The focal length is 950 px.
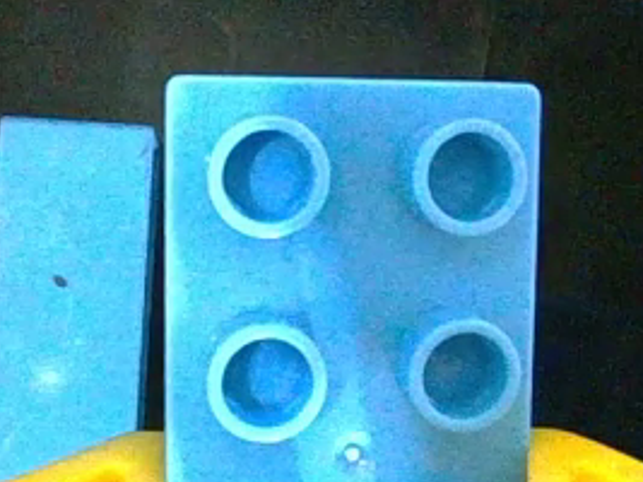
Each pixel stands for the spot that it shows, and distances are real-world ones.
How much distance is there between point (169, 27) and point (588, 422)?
88 mm

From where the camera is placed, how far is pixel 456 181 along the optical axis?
0.265ft

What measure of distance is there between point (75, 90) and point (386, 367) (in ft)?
0.287

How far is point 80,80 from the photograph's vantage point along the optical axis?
148 millimetres

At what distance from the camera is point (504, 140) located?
7.8 cm

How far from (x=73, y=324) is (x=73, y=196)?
0.016m

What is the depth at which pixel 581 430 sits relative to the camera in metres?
0.114

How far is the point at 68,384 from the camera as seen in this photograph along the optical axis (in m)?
0.117

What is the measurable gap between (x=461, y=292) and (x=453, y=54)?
8.9cm

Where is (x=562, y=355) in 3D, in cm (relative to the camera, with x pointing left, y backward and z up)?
(-3.1, -12.0, -1.4)

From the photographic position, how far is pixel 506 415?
8.2 centimetres

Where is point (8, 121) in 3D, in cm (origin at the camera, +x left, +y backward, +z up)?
(3.8, -11.5, 1.5)

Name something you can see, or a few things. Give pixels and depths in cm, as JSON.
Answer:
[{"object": "long blue brick", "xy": [350, 300], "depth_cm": 8.0}]

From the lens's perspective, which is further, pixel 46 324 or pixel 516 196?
pixel 46 324

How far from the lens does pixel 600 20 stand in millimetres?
124

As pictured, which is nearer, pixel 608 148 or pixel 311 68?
pixel 608 148

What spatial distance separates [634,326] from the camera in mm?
105

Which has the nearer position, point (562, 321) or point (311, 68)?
point (562, 321)
